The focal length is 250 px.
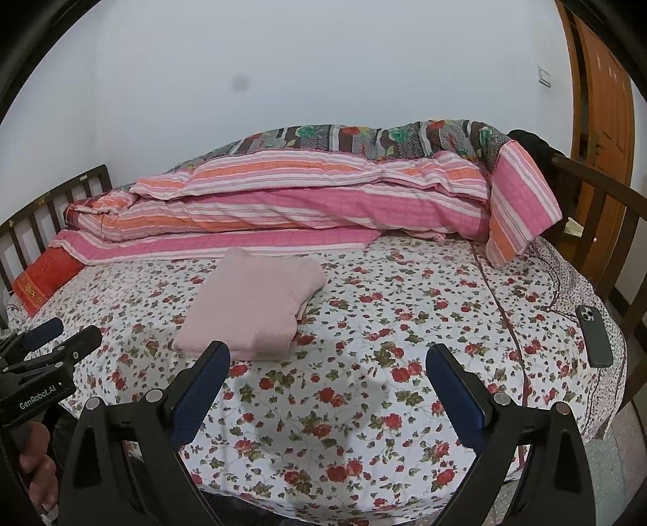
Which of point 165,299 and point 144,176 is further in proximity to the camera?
point 144,176

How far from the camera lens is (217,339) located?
30.0 centimetres

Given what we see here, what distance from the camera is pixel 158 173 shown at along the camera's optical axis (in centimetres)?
87.4

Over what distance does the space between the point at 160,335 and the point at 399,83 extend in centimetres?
89.6

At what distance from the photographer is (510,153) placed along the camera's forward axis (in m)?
0.423

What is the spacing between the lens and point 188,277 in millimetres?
515

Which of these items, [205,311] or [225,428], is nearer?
[225,428]

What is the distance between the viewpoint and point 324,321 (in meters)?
0.380

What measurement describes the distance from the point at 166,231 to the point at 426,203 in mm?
762

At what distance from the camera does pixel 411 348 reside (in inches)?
12.56

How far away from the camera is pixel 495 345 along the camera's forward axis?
0.299 m

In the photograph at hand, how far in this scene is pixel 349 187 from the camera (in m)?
0.582

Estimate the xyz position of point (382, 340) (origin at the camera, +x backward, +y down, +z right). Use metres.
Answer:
(-0.334, 0.090, 0.075)

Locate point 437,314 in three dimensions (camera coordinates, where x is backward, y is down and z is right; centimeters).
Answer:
(-37.5, 6.2, 17.7)

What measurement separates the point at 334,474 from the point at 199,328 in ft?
0.870

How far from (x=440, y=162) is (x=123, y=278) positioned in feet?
2.996

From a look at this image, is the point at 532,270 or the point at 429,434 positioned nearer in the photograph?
the point at 429,434
